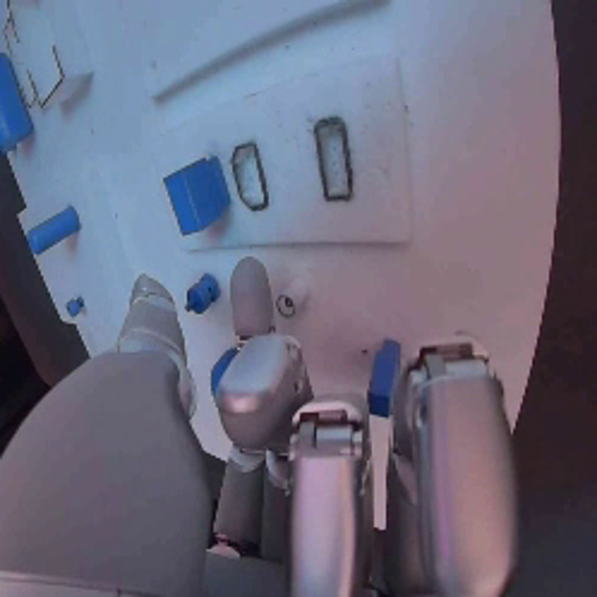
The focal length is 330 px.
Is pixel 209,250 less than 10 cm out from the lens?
no

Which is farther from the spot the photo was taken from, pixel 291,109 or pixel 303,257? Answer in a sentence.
The farther one is pixel 303,257.

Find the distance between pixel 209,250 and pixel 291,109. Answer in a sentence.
It comes to 8.1 cm.

